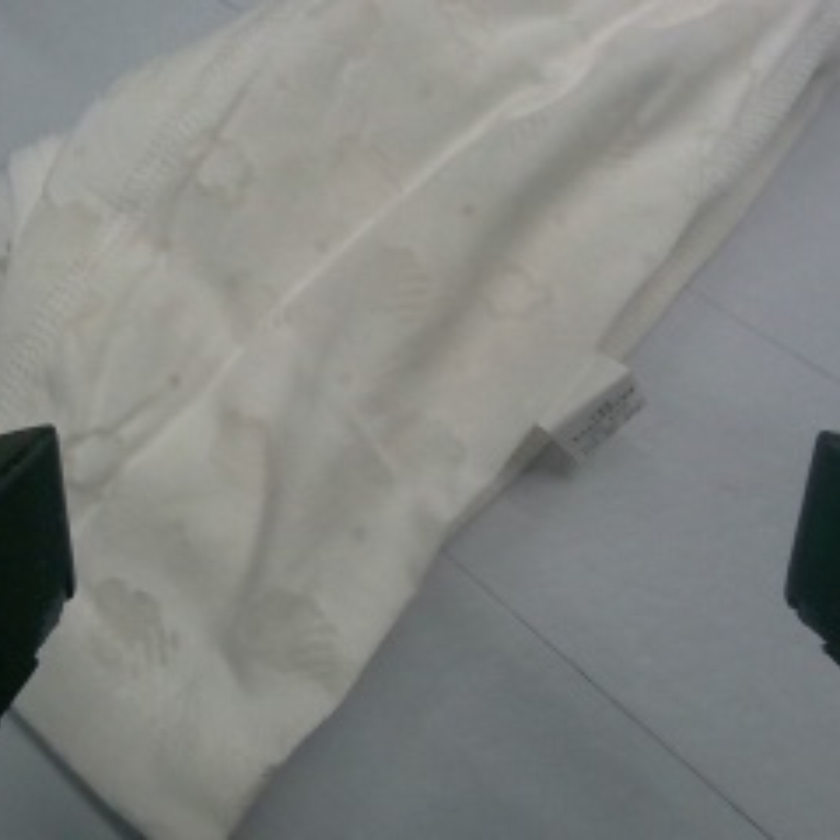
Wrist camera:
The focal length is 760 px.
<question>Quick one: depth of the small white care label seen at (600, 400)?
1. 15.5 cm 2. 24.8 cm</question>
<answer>1</answer>
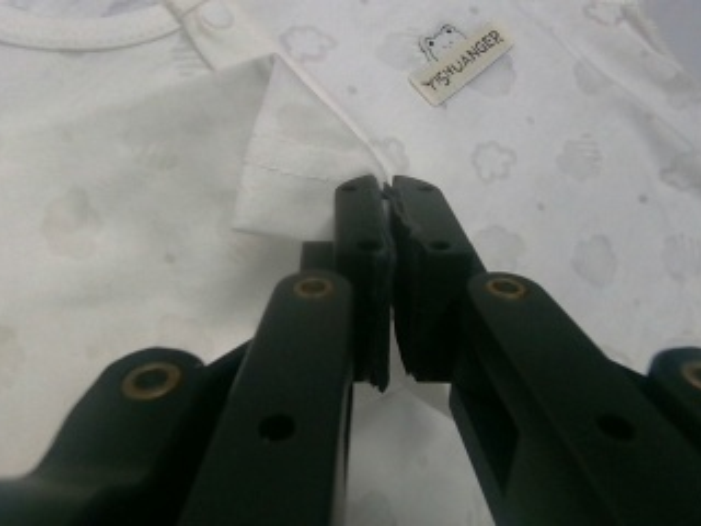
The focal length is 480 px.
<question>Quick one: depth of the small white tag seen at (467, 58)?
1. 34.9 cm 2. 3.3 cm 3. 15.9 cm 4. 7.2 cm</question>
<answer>3</answer>
